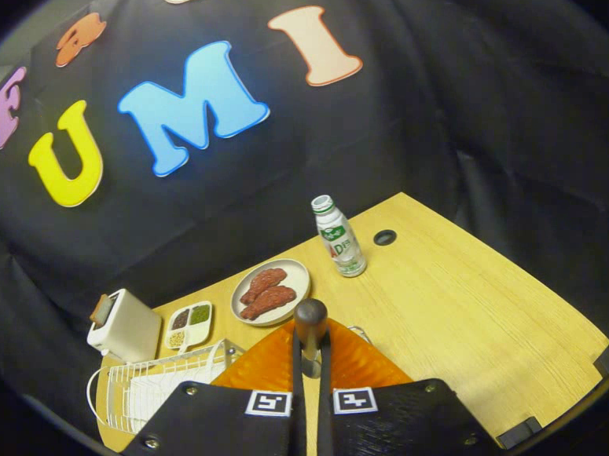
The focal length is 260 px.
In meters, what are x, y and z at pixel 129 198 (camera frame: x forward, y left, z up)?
(0.588, 0.484, 0.088)

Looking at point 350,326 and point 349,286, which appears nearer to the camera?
point 350,326

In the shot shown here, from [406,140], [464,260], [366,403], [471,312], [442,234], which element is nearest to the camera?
[366,403]

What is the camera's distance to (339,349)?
4.26 inches

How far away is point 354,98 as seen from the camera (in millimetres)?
604

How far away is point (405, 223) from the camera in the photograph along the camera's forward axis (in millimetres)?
572

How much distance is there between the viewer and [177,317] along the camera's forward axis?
1.975ft

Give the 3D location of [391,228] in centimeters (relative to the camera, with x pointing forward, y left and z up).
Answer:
(58.2, -20.5, -0.1)

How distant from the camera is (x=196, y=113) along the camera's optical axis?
0.546 metres

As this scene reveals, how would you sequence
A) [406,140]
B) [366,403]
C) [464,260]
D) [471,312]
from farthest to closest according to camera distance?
[406,140], [464,260], [471,312], [366,403]

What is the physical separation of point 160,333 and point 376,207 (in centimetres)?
72.7

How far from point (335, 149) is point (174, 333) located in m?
0.697

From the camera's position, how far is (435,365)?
273mm

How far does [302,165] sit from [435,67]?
527mm

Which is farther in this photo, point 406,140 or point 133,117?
point 406,140

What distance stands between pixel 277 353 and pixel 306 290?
1.305 ft

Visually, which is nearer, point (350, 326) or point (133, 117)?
point (350, 326)

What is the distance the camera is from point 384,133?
2.179ft

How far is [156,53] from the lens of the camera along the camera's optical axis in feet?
1.445

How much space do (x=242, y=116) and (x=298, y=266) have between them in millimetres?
442

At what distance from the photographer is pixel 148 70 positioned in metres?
0.458

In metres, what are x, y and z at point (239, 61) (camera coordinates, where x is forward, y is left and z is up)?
(0.506, 0.170, 0.480)

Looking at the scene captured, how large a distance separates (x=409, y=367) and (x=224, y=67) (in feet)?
2.629
